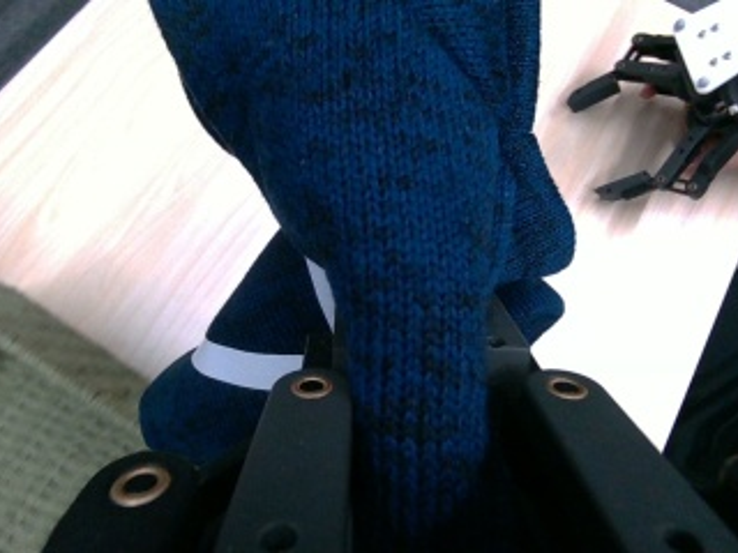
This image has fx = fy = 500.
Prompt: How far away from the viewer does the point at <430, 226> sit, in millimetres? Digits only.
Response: 79

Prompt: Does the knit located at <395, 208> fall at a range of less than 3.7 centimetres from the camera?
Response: nope

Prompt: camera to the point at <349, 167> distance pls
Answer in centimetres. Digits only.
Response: 8.1

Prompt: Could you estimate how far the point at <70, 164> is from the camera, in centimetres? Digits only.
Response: 40.4

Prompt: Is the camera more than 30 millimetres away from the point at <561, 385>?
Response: yep

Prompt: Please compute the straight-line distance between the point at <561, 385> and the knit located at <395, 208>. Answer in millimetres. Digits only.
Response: 37

